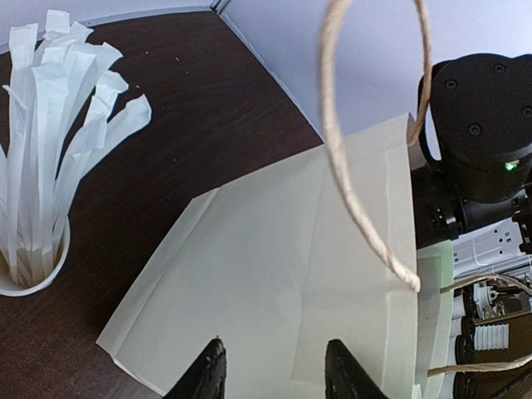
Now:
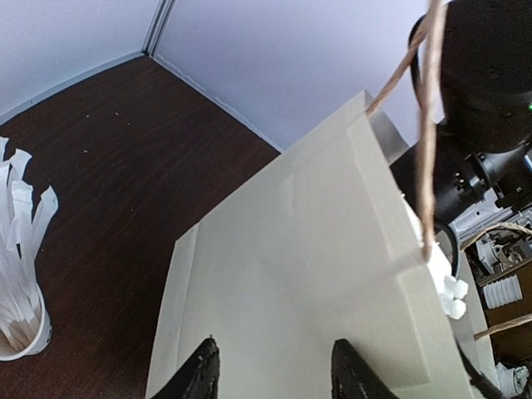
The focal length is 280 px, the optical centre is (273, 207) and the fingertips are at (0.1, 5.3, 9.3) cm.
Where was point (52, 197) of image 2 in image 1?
[143, 109]
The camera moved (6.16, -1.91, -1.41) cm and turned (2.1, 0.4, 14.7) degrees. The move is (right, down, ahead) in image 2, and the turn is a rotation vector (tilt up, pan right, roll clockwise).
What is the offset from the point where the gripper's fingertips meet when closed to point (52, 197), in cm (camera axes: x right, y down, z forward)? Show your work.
Match in image 1: (143, 109)
Lens distortion: too large to triangulate
Estimated depth ≈ 13.3 cm
Right of the camera ≈ -13.3 cm
Down from the camera ≈ -0.6 cm
From the fingertips = (right, down, depth) - fingertips = (-13.3, -0.6, 13.3) - (0.1, 5.3, 9.3) = (-13.4, -5.9, 4.0) cm
If I closed now, would that point be between the fingertips? no
